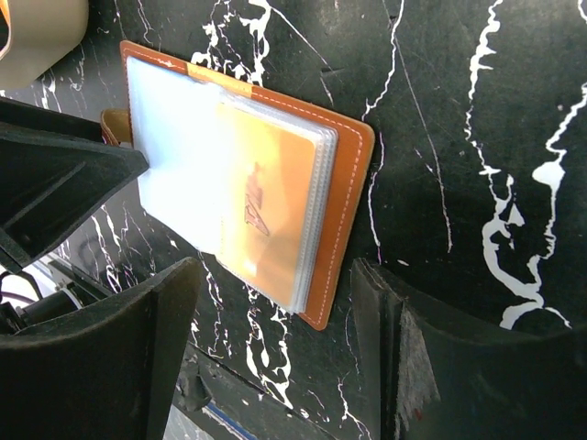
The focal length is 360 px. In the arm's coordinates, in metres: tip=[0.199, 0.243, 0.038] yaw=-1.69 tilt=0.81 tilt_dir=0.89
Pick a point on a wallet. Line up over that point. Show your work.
Wallet: at (255, 174)
Where the gripper would land: (296, 250)
Offset right in the picture ~ -0.024 m
Offset up in the picture ~ 0.029 m
Picture right, in the arm's axes = (cos(yaw), sin(yaw)) = (cos(-1.69), sin(-1.69)) = (-0.119, -0.993)
Picture up, in the arm's axes = (-sin(yaw), cos(yaw)) = (0.993, -0.119)
Move = offset right * picture right + offset up * picture up = -0.024 * (-0.119, -0.993) + 0.029 * (0.993, -0.119) = (0.032, 0.020) m
Target = tip + move = (0.199, 0.243) + (0.032, 0.020) = (0.231, 0.263) m
Distance to move = sqrt(0.032**2 + 0.020**2) = 0.038 m
Lined up already (within 0.02 m)? 0.038 >= 0.02, so no
